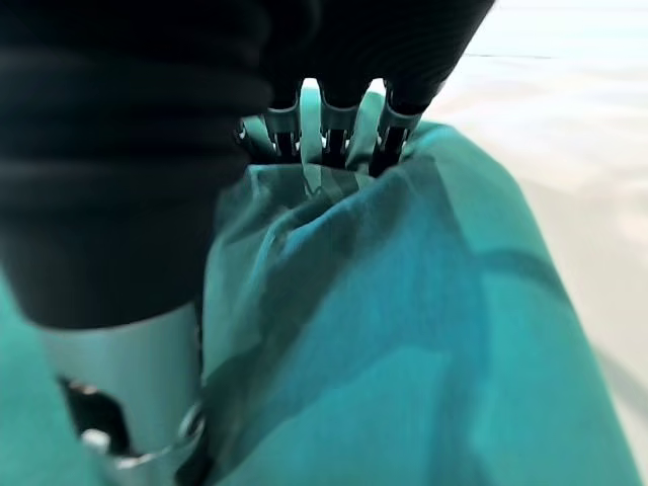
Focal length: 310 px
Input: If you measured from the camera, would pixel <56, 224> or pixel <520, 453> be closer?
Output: Pixel <56, 224>
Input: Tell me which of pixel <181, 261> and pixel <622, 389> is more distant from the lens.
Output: Pixel <622, 389>
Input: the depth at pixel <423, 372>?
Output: 8.6 cm
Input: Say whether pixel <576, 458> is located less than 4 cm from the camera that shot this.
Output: No
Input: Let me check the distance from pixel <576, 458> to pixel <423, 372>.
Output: 3.9 cm
